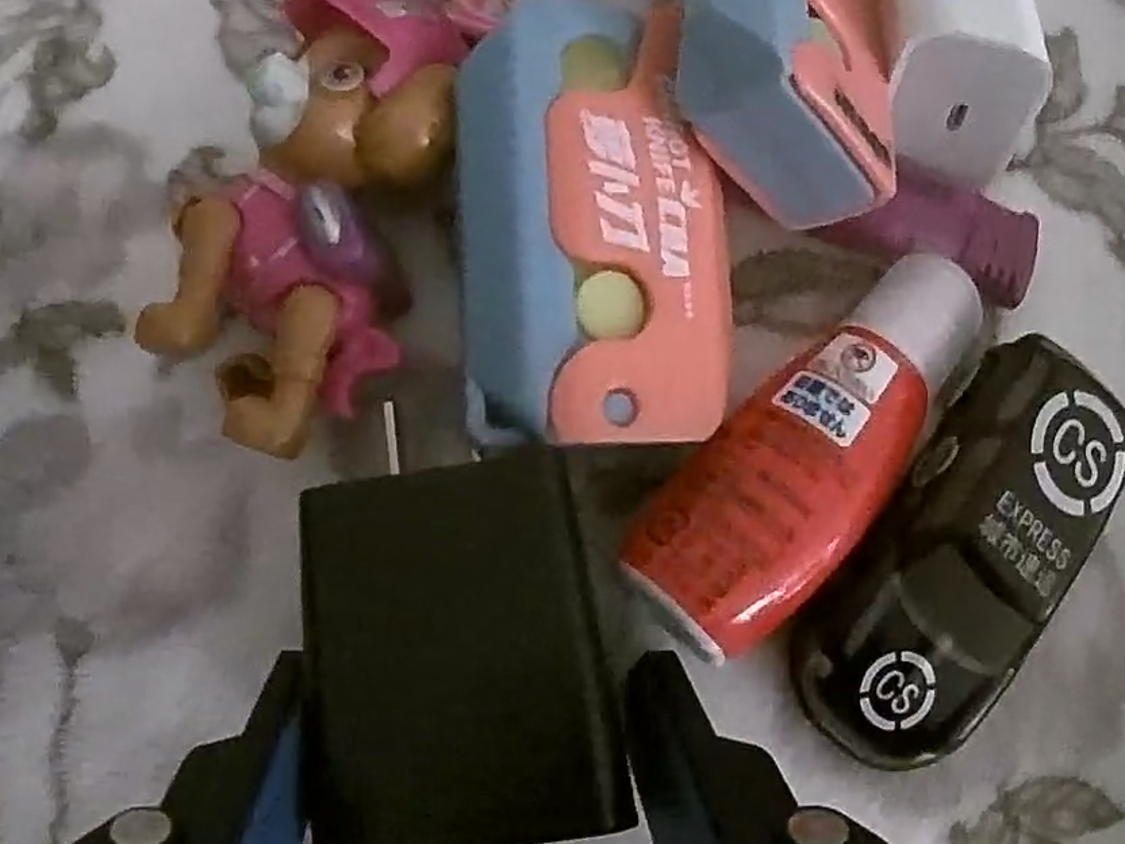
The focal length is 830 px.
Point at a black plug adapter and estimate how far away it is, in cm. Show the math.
Location: (465, 705)
Endpoints: (309, 678), (599, 636)
Apparent span = √((599 − 309)² + (678 − 636)²) = 293 px
True span ≈ 3.7 cm
Depth = focal length × true span / apparent span = 830 × 3.7 / 293 = 10.5 cm
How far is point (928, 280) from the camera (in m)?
0.12
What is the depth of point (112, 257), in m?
0.16
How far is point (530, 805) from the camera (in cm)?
9.3
